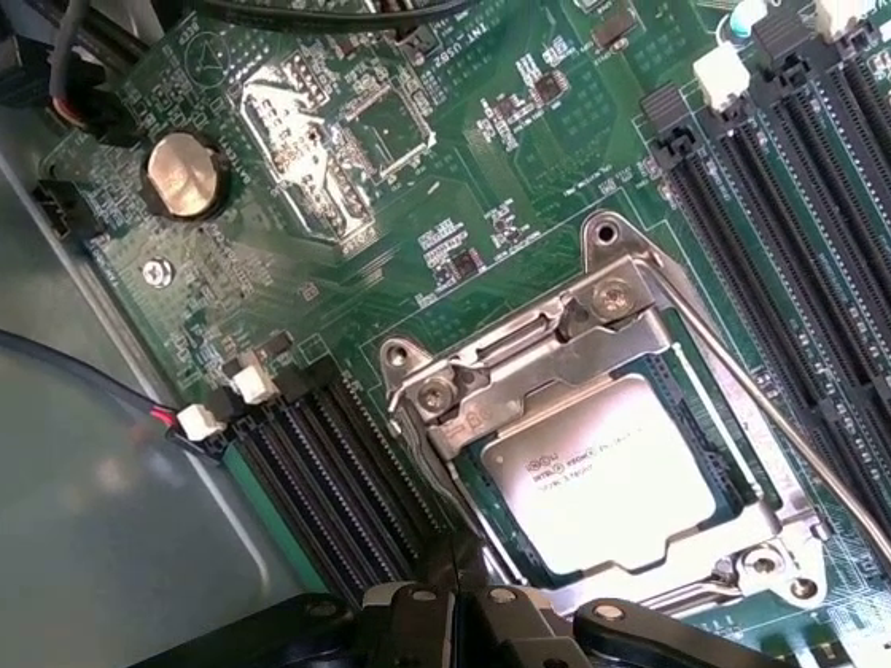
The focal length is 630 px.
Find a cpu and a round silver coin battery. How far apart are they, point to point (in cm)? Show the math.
Cpu: pixel (619, 465), depth ≈ 14.3 cm
Round silver coin battery: pixel (185, 170), depth ≈ 15.5 cm
Difference across the image ≈ 12.6 cm
Depth difference = 15.5 − 14.3 = 1.2 cm
Total distance = √(difference across the image² + depth difference²) = √(12.6² + 1.2²) = 12.7 cm
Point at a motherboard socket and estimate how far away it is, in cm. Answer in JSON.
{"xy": [439, 403], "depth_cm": 15.3}
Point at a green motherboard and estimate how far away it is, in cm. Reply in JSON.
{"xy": [371, 239], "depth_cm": 15.3}
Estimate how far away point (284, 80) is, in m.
0.15
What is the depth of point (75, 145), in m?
0.17
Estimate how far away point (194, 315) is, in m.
0.17
